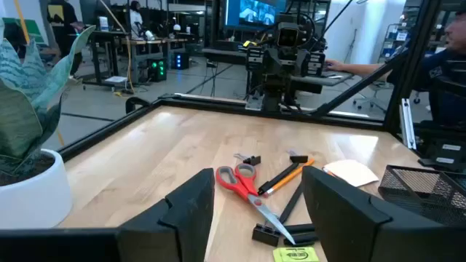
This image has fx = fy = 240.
Would shifting the potted teal plant located at (x=36, y=199) to the right, in the camera's view, reduce its clearance from the scissors located at (x=235, y=180)?
yes
Is it accurate to tell a viewer of this photo that the orange pencil located at (x=295, y=173) sits on the left side of the potted teal plant located at (x=36, y=199)?
no
In a sideways sweep starting at the far left edge of the camera view, does the gripper line up with the orange pencil located at (x=295, y=173) after or before its current spot?
after
If the two were slid sideways, each keeping its distance from the camera, until they overlapped in the picture, which of the orange pencil located at (x=295, y=173) or the potted teal plant located at (x=36, y=199) would be on top?
the potted teal plant
Would the scissors located at (x=235, y=180) need a longer hook than the potted teal plant located at (x=36, y=199) to pull it in to the camera?
yes
